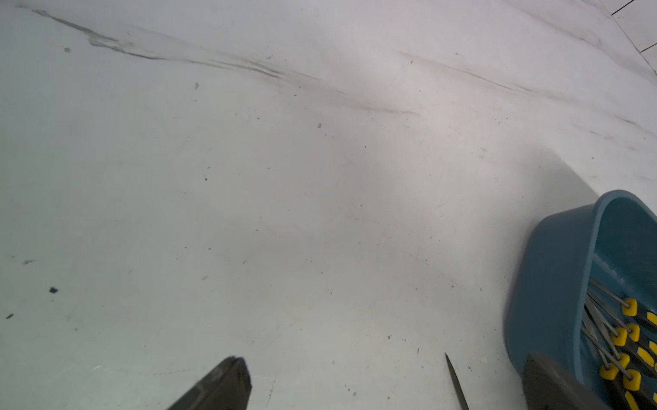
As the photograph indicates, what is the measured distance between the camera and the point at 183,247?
0.167 meters

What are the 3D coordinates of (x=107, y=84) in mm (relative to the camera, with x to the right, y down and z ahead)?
(-110, -58, 170)

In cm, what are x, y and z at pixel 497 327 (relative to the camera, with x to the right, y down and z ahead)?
(13.5, 9.1, 21.6)

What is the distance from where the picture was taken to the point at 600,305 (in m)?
0.247

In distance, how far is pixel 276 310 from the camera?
0.573 feet

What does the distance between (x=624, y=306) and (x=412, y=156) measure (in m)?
0.273

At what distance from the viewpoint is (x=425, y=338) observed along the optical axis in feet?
0.648

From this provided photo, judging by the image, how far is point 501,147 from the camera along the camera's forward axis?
247 mm

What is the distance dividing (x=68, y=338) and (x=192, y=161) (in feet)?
0.296

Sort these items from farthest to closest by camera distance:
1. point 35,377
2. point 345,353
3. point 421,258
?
point 421,258
point 345,353
point 35,377

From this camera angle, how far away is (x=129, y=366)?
15.4cm

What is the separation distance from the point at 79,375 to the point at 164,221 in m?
0.069

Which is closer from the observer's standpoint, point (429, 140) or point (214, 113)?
point (214, 113)

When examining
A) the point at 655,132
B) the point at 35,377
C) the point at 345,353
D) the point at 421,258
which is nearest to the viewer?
the point at 35,377

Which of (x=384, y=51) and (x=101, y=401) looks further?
(x=384, y=51)

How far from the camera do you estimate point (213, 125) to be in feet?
0.593

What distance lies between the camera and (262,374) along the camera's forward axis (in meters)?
0.168

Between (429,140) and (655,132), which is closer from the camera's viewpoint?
(429,140)

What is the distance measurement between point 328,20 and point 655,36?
1.643ft

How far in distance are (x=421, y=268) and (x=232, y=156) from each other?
0.142m

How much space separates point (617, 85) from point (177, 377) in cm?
54.1

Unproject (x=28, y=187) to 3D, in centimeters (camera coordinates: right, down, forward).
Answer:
(-13.1, -0.7, 15.5)

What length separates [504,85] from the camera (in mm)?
262
